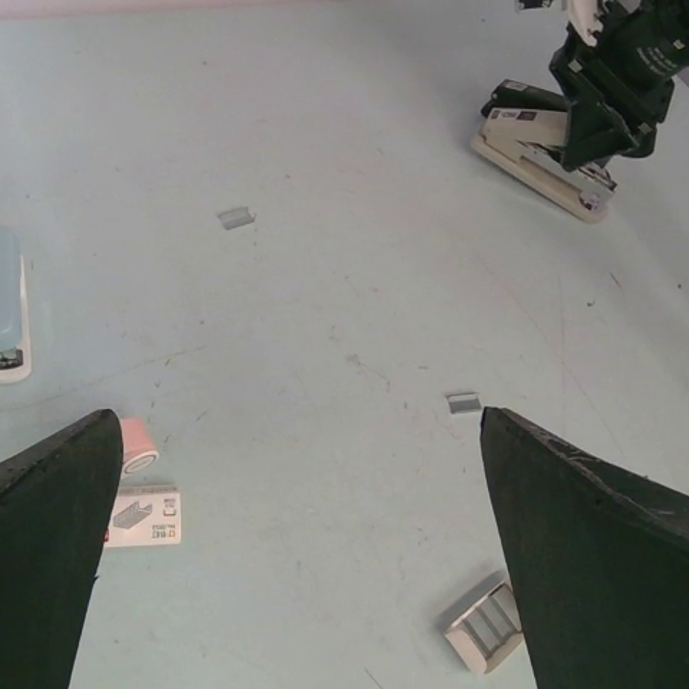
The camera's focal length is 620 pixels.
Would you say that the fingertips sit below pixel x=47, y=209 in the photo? Yes
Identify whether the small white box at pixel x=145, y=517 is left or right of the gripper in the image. Left
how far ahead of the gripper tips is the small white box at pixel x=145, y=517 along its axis 73 mm
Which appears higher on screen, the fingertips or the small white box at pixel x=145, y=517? The fingertips
